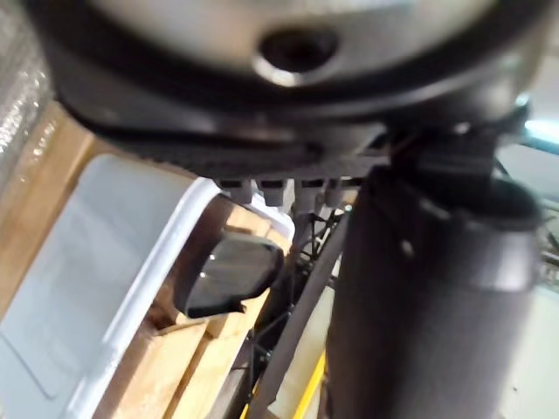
Determine whether the housing @ (x=230, y=276) is located at a distance greater than 100 cm from the camera. (yes/no)
=> No
the depth at the point at (x=351, y=251)?
=> ~6.5 cm
